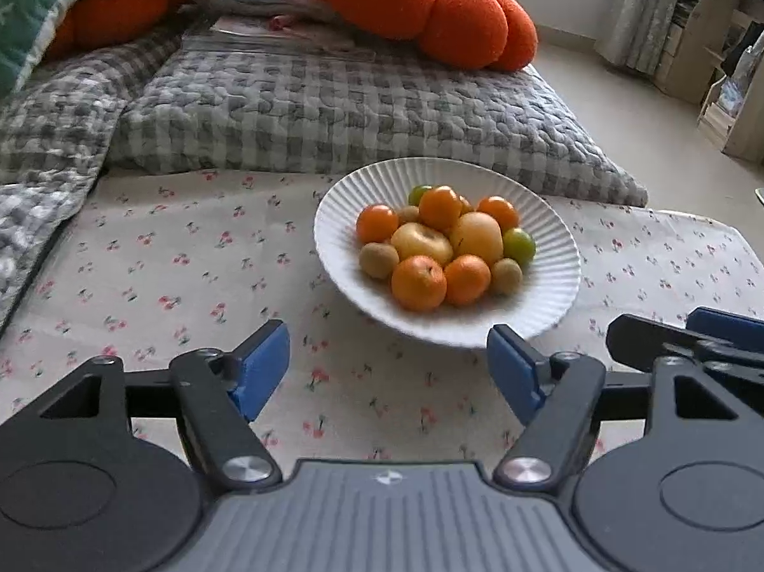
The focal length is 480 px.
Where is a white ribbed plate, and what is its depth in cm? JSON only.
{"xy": [548, 291], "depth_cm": 34.4}
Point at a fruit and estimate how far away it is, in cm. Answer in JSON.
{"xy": [418, 280], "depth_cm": 31.4}
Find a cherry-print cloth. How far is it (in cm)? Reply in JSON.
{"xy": [167, 265], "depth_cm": 35.5}
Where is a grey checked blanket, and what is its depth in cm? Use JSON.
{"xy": [37, 174], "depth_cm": 35.9}
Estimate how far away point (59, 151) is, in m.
0.37
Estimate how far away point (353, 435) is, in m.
0.28
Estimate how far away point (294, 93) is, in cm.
46.7
